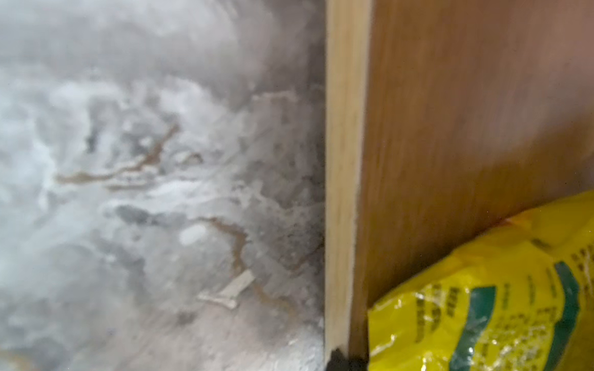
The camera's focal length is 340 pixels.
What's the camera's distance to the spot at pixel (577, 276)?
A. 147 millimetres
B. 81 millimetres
B
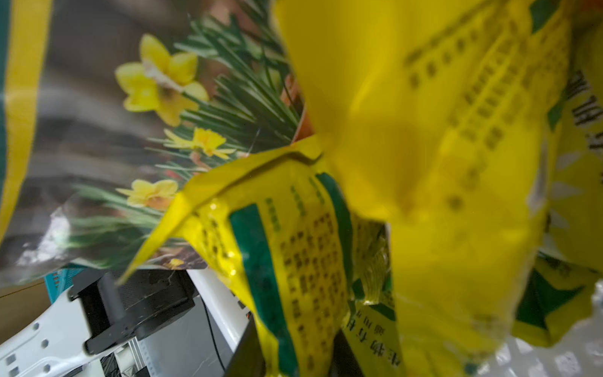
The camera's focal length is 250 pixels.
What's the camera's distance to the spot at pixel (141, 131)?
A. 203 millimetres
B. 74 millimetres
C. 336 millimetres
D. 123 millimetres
B
